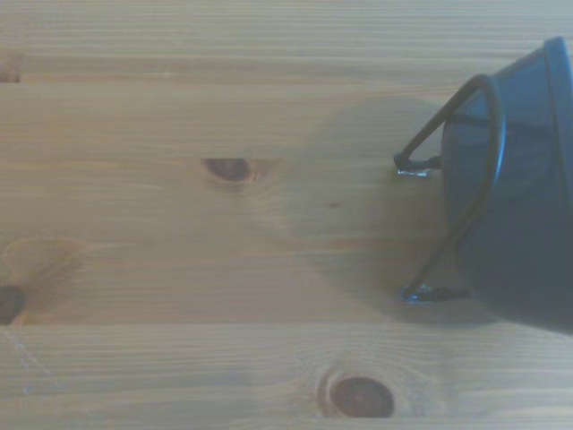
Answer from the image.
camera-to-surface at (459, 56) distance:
33 centimeters
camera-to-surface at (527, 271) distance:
20 centimeters
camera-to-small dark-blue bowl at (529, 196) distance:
19 centimeters
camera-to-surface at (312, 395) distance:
28 centimeters
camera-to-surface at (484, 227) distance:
21 centimeters
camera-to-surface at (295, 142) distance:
31 centimeters
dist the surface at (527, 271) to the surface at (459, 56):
18 centimeters
